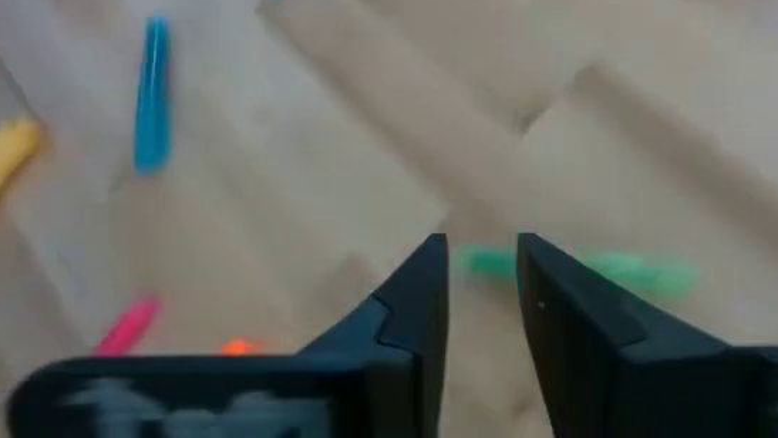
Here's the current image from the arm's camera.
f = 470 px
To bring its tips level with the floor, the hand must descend 8.4 cm.
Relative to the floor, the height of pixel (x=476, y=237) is 0.0 cm.
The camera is 19.4 cm above the floor.
